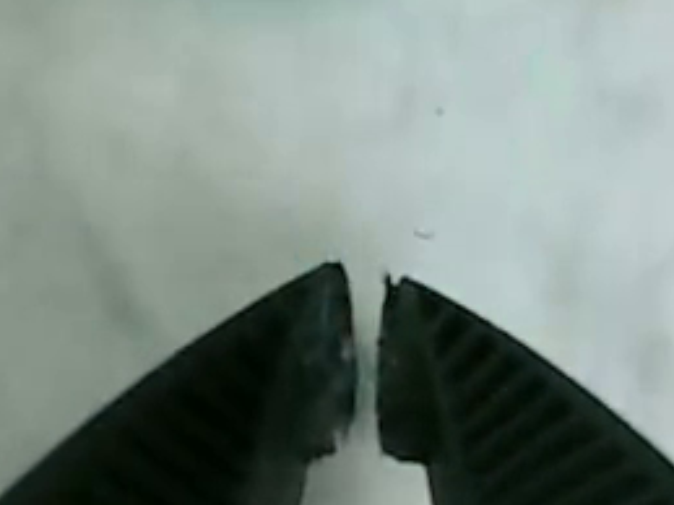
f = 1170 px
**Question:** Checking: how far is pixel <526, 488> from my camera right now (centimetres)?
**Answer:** 10.4 cm

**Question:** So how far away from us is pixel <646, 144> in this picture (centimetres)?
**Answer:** 16.8 cm

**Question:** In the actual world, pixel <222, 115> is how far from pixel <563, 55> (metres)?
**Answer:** 0.050 m

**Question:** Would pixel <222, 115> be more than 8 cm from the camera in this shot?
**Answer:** Yes

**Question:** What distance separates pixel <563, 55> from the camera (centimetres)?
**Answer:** 16.8 cm

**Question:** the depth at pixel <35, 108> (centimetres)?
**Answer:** 16.3 cm

